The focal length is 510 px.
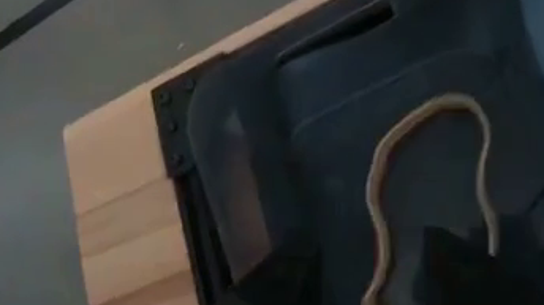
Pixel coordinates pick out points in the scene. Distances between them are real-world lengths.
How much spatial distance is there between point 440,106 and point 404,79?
0.024 metres

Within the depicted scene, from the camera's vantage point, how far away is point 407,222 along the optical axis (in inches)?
9.85

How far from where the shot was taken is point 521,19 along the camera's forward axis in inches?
9.61

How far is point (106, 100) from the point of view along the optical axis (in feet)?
5.557

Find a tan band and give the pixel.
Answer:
[378,195]

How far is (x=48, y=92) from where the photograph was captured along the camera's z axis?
1.859m

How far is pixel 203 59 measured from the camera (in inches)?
12.91

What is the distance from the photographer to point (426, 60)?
25.8 centimetres

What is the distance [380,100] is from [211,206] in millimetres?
117

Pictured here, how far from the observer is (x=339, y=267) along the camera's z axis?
0.861ft

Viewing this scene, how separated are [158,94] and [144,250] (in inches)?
4.16

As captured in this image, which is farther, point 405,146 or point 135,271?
point 135,271

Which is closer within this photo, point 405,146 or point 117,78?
point 405,146

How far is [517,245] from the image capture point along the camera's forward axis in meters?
0.224

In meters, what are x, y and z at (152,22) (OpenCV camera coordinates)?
(-0.361, -0.398, 1.628)

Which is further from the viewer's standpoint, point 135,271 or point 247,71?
point 135,271

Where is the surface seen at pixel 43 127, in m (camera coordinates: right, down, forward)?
(-0.779, -0.086, 1.850)

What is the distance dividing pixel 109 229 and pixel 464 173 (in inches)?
9.79
